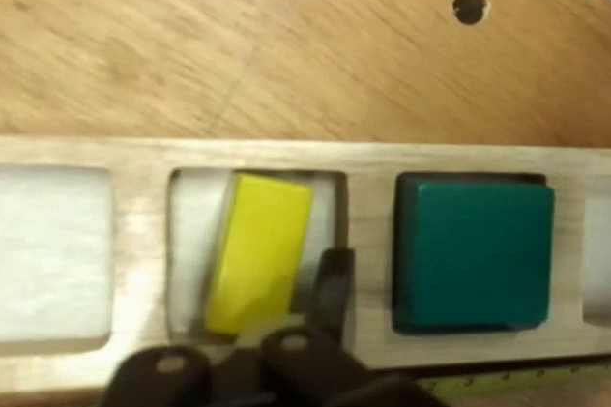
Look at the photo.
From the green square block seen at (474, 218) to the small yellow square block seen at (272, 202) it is 2 inches.
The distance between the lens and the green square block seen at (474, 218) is 6 inches.
